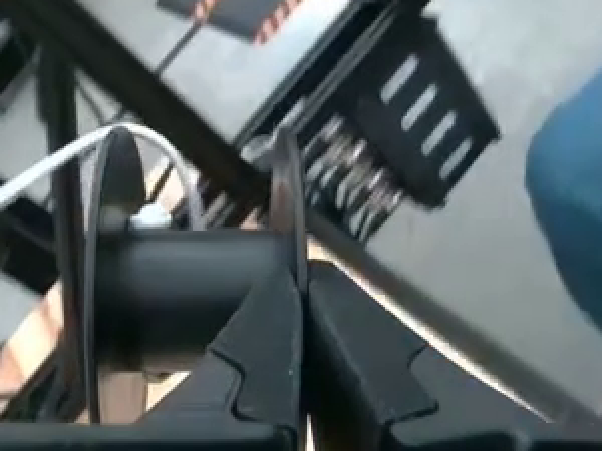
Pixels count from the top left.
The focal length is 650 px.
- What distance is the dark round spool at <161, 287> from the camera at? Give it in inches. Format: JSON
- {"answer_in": 4.8}
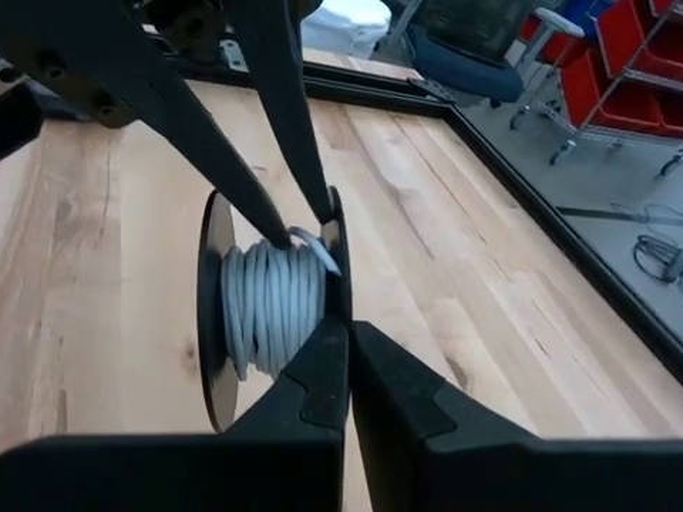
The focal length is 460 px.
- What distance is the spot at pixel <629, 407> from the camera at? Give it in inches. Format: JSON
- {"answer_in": 14.9}
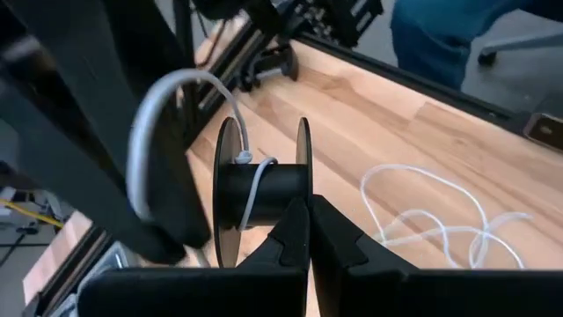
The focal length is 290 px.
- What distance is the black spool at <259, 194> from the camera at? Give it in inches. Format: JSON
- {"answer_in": 4.8}
